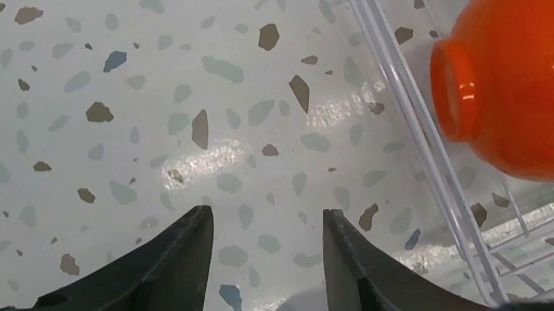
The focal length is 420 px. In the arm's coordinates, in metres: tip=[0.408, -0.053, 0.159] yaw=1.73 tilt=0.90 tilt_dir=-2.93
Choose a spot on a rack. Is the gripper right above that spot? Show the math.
Rack: pixel (529, 233)
Where the gripper would land: (288, 195)
Error right in the picture ≈ 0.164 m
Error up in the picture ≈ -0.025 m
Picture right, in the arm's axes = (cos(yaw), sin(yaw)) = (cos(1.73), sin(1.73)) = (-0.159, 0.987)
Picture up, in the arm's axes = (-sin(yaw), cos(yaw)) = (-0.987, -0.159)
Move = error right × picture right + error up × picture up = 0.164 × (-0.159, 0.987) + (-0.025) × (-0.987, -0.159) = (-0.001, 0.166) m
Goal = tip + move = (0.408, -0.053) + (-0.001, 0.166) = (0.407, 0.113) m
Distance to move = √((-0.001)² + 0.166²) = 0.166 m
Lined up (within 0.02 m)? 0.166 ≥ 0.02, so no
